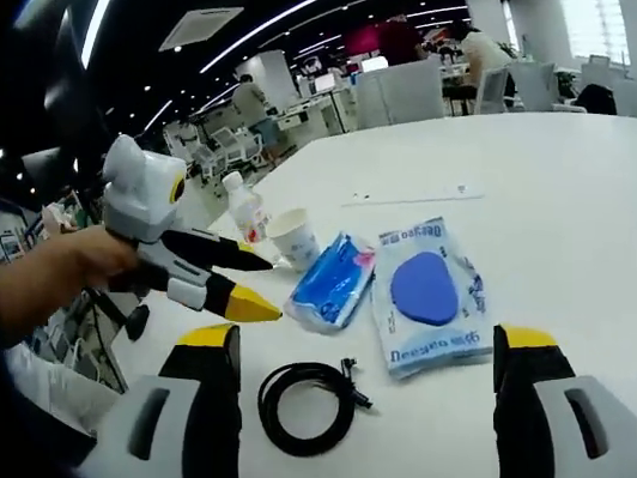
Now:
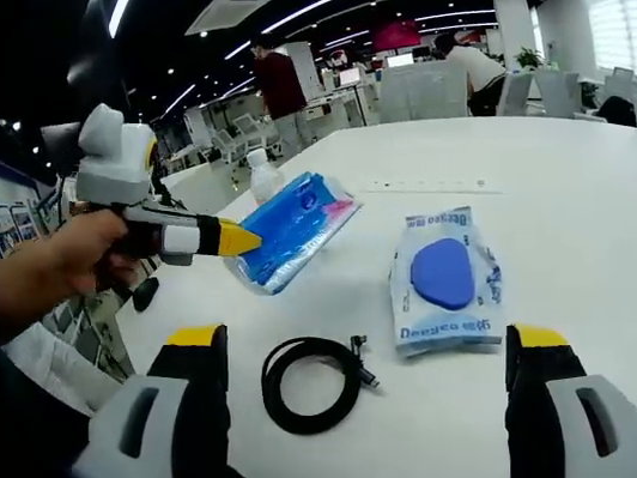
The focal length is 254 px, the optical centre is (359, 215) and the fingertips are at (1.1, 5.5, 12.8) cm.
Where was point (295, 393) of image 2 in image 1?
[292, 417]
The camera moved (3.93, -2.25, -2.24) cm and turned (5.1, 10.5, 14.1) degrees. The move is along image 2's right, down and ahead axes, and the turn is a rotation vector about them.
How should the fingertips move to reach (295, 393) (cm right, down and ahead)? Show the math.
In image 1: (292, 417)
Lens distortion: too large to triangulate
Depth ≈ 22.9 cm
Right of the camera ≈ -7.3 cm
Down from the camera ≈ 20.2 cm
From the fingertips = (right, down, depth) − fingertips = (-7.3, 20.2, 22.9) − (1.1, 5.5, 12.8) = (-8.4, 14.7, 10.1) cm
Between the fingers? no
